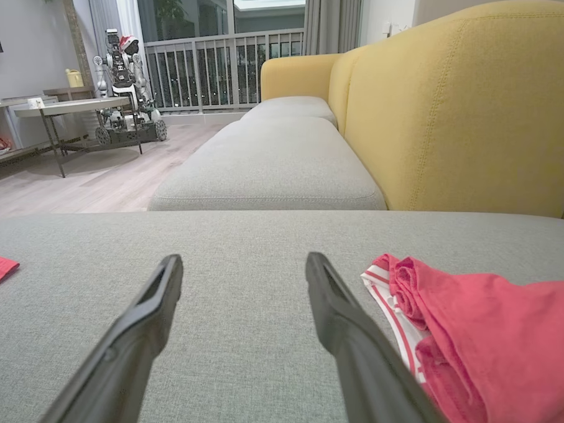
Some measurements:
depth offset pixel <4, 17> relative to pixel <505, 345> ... 2.1 m
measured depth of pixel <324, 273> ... 0.1 m
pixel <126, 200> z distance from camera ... 1.6 m
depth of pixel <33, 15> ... 2.6 m
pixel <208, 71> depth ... 4.0 m
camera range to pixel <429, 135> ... 0.6 m
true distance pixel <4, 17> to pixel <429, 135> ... 3.5 m
